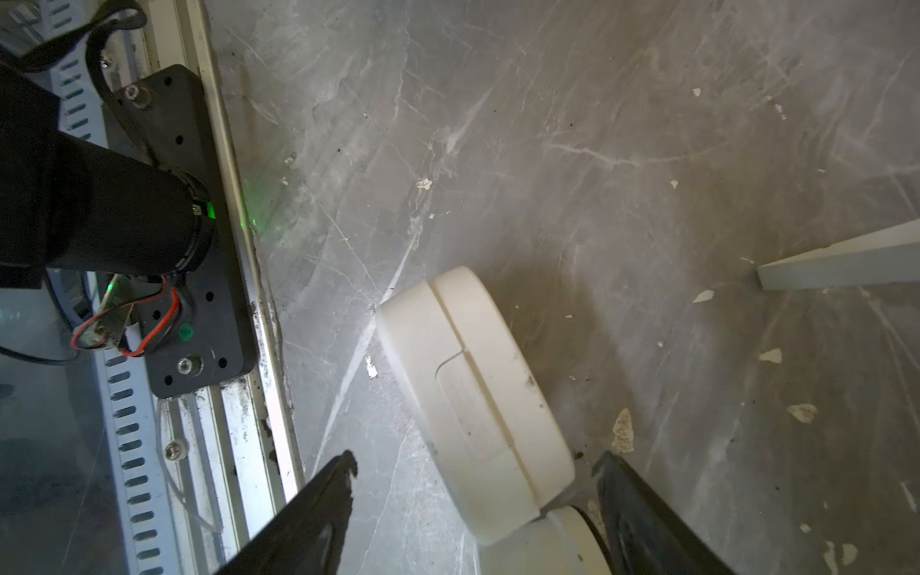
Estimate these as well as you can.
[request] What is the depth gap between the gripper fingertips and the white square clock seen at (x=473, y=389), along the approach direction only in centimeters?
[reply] 2.6cm
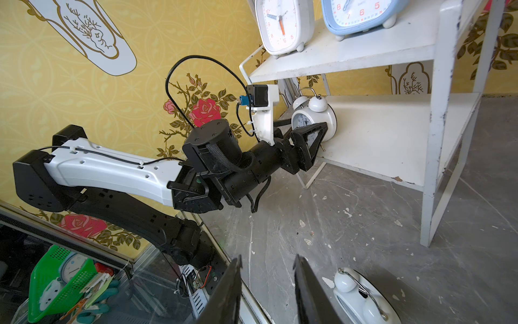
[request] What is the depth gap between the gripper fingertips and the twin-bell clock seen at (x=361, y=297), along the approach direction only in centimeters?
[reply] 9.1cm
